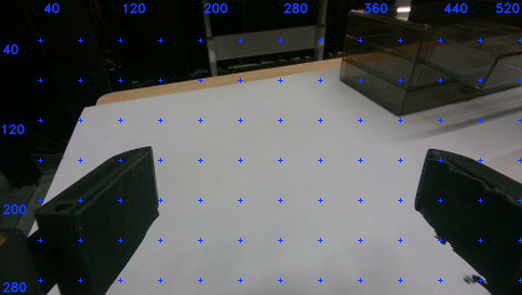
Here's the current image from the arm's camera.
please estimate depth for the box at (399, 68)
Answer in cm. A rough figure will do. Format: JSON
{"value_cm": 32}

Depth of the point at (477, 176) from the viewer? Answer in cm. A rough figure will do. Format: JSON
{"value_cm": 7}

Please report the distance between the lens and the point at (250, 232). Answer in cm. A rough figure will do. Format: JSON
{"value_cm": 21}

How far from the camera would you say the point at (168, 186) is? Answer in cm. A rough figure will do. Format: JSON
{"value_cm": 25}

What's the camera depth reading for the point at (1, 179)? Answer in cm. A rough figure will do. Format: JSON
{"value_cm": 131}

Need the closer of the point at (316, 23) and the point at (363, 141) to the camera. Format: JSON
{"value": "point at (363, 141)"}

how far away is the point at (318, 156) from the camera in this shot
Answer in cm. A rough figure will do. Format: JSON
{"value_cm": 28}

